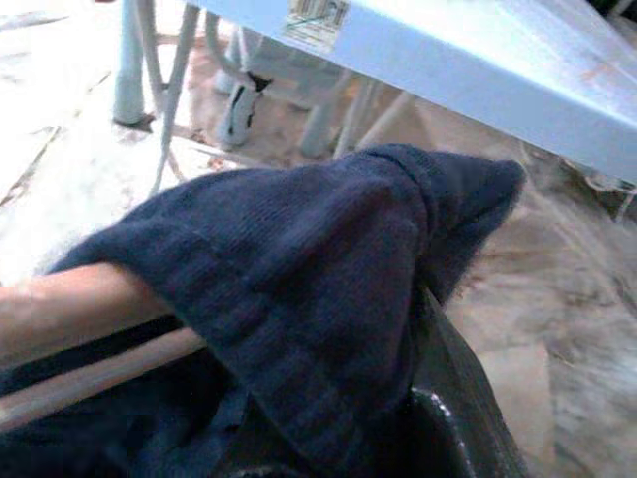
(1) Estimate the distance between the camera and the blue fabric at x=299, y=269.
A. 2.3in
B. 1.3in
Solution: A.
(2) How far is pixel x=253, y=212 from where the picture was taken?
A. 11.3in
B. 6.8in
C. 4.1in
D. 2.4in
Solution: D.
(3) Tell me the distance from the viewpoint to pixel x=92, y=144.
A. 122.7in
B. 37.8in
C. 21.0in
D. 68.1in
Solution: B.
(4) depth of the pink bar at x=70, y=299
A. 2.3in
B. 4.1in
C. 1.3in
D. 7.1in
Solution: A.
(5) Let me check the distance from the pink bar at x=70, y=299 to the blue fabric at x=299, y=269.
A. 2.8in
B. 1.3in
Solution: B.
